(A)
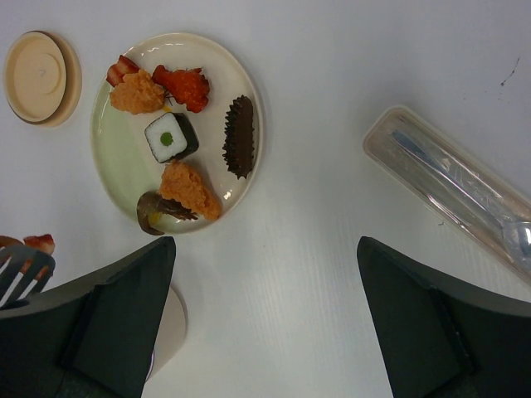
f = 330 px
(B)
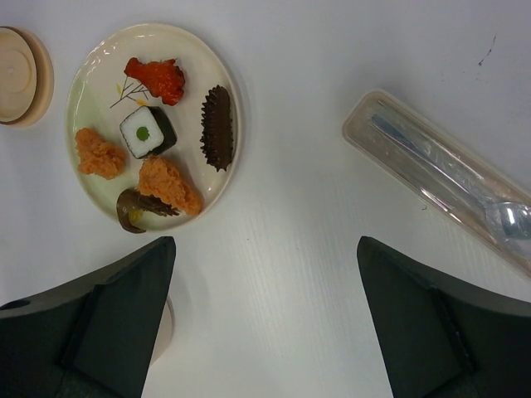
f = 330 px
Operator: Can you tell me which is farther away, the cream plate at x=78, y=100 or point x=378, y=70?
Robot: cream plate at x=78, y=100
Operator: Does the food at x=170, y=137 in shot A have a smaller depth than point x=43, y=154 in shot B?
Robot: Yes.
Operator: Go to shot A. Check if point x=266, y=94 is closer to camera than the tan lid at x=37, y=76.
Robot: Yes.
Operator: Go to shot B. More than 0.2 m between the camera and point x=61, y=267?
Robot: Yes.
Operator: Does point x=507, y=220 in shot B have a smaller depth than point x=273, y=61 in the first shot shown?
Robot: Yes.
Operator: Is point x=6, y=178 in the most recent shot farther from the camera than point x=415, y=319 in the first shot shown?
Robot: Yes.
